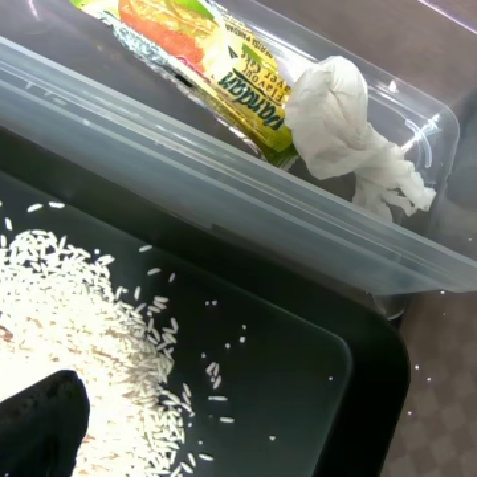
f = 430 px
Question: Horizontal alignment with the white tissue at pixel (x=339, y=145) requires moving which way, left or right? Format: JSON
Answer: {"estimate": "right"}

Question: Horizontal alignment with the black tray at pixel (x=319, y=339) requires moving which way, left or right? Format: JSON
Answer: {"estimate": "right"}

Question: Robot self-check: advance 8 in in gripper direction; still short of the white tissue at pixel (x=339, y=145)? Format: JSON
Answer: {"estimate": false}

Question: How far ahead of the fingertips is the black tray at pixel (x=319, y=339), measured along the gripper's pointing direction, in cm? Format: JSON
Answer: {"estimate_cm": 10.4}

